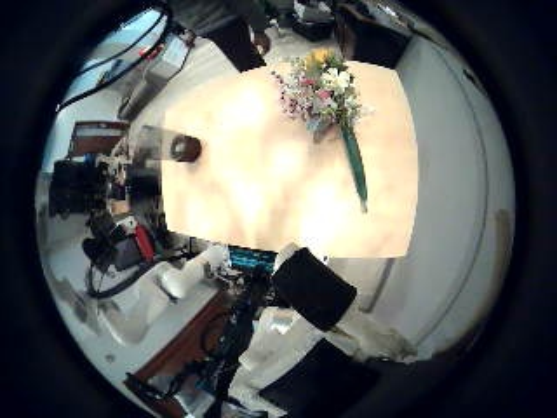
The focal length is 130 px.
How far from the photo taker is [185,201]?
1.909 ft

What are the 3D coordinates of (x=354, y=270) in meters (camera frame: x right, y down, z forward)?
(0.781, 0.635, 1.081)

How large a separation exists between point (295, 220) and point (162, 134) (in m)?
0.547

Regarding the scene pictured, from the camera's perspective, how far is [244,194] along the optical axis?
0.481 meters

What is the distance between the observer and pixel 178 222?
62.8cm

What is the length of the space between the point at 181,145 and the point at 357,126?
24.40 inches

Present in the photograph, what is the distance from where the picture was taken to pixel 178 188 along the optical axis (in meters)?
0.584

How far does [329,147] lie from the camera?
0.372 metres

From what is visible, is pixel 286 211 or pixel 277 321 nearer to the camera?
pixel 277 321

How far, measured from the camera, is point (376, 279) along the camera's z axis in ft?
3.350

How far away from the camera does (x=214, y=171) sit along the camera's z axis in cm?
50.1

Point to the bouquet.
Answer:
(319, 87)

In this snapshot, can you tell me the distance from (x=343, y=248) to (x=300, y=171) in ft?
0.997

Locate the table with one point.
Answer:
(261, 175)

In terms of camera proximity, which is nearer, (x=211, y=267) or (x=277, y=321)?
(x=277, y=321)

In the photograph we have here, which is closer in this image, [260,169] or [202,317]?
[260,169]

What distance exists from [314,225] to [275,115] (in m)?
0.400

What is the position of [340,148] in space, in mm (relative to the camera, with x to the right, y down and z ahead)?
(205, -179, 364)

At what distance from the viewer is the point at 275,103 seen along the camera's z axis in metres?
0.388
